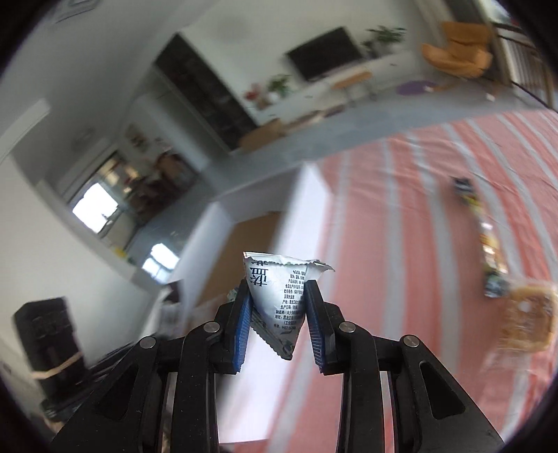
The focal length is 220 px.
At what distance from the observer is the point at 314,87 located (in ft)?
7.395

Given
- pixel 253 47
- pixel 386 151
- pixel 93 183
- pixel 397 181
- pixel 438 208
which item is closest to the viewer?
pixel 438 208

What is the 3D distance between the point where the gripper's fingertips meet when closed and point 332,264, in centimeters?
24.3

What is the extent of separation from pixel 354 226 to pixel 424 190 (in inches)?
6.05

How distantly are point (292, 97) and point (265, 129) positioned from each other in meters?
0.586

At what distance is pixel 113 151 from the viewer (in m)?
3.851

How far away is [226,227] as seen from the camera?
1.954ft

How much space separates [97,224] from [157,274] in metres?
2.524

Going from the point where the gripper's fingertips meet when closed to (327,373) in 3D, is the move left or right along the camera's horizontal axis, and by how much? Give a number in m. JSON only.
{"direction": "right", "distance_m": 0.018}

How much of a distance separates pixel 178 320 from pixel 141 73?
14.091 feet

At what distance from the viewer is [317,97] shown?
2.350 meters

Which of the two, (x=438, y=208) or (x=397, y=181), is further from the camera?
(x=397, y=181)

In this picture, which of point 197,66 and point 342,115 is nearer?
point 342,115

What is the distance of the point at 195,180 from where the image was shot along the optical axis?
162.18 inches

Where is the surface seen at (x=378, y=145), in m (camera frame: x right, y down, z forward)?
(0.265, -0.221, 0.482)

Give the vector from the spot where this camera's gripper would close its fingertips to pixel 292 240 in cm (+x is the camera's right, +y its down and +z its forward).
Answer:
(2.3, -2.2, 19.5)

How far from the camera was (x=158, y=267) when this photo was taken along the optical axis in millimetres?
2518

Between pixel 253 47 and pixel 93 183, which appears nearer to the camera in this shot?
pixel 253 47

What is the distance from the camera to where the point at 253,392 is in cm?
21.0

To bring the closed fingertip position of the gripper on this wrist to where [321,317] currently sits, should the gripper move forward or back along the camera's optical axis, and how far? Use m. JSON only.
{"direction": "back", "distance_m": 0.045}

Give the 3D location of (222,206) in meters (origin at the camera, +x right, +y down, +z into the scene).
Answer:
(-0.150, -0.068, 0.583)

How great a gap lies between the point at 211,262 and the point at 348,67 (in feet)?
9.121

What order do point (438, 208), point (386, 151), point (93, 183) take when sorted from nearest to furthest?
1. point (438, 208)
2. point (386, 151)
3. point (93, 183)

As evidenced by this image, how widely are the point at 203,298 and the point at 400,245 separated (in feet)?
1.425

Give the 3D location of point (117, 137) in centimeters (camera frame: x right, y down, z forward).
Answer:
(-378.5, -221.6, 372.4)

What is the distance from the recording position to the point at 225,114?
9.764ft

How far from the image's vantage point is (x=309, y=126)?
241.4 cm
